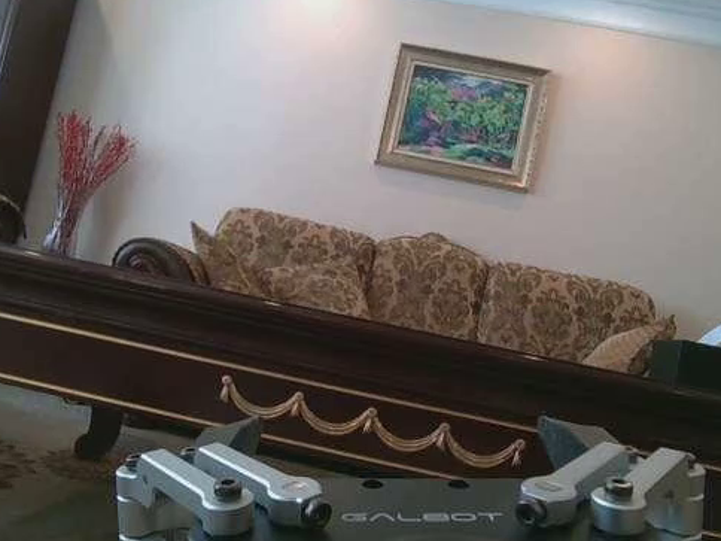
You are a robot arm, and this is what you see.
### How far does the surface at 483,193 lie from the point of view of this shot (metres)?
That's 2.998 metres.

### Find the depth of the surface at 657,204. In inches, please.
Maybe 114.9 inches.

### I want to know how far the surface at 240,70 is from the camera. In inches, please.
Its depth is about 125.1 inches.

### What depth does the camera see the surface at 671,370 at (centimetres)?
That's 102.6 centimetres.

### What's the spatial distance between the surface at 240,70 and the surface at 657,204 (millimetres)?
I get 2280 millimetres.

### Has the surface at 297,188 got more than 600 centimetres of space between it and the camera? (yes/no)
no

